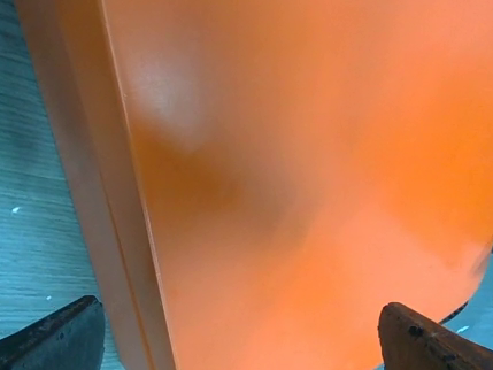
The orange box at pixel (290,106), left of the hand or right of it?
Right
